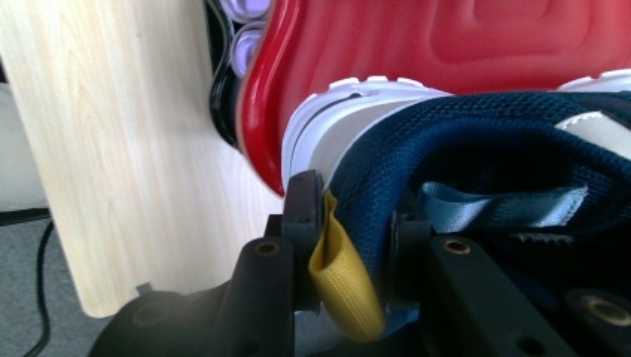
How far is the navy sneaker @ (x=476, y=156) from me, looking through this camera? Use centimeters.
roughly 9.2 centimeters
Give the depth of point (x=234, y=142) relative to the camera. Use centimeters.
roughly 39.0 centimeters
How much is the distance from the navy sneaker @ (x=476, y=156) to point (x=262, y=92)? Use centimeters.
roughly 12.8 centimeters
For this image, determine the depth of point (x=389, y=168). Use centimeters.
roughly 8.0 centimeters
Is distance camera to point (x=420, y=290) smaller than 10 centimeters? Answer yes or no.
yes
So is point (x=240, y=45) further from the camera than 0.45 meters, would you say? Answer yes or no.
no
